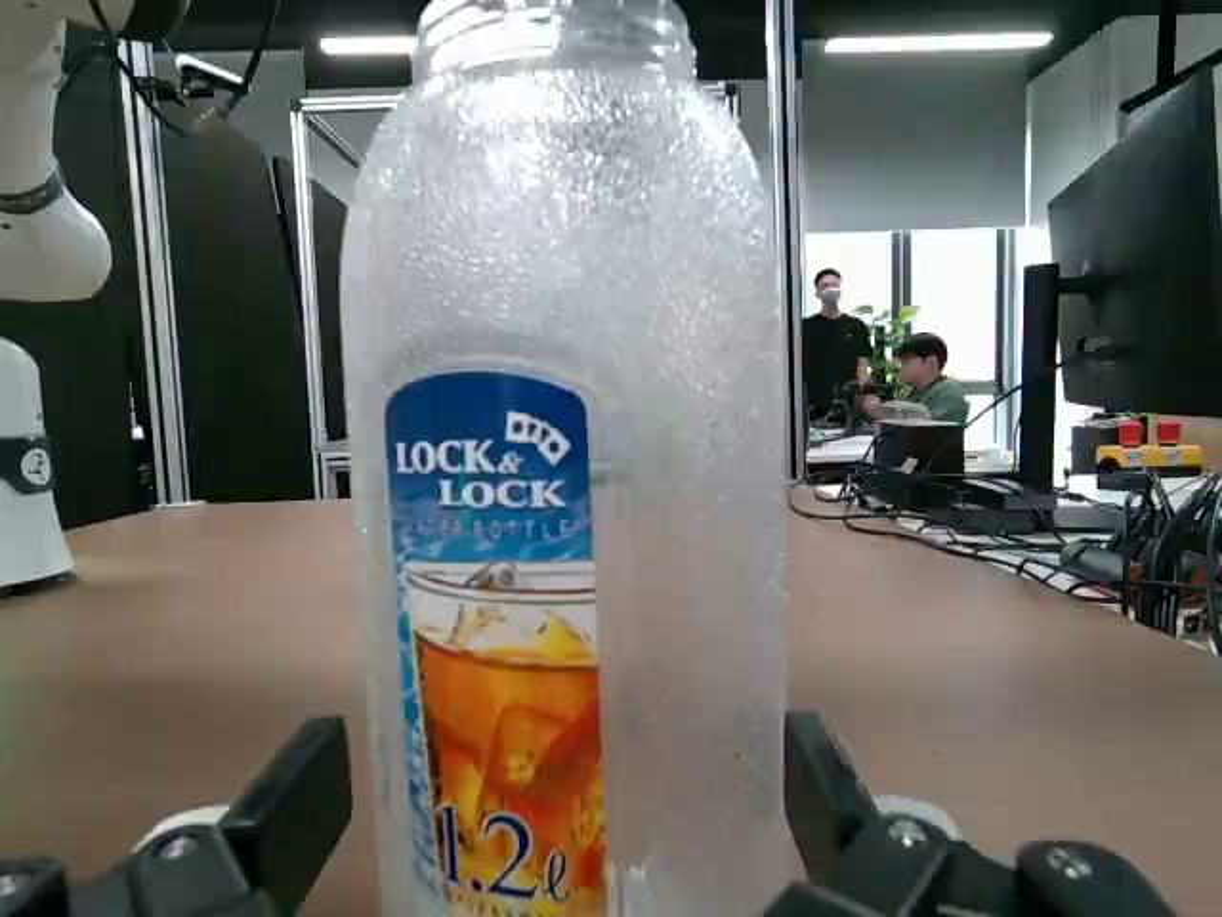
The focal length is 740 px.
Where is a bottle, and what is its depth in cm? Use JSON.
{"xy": [562, 316], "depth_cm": 11.6}
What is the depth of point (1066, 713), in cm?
37.8
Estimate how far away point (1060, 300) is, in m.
1.045
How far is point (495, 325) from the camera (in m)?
0.116
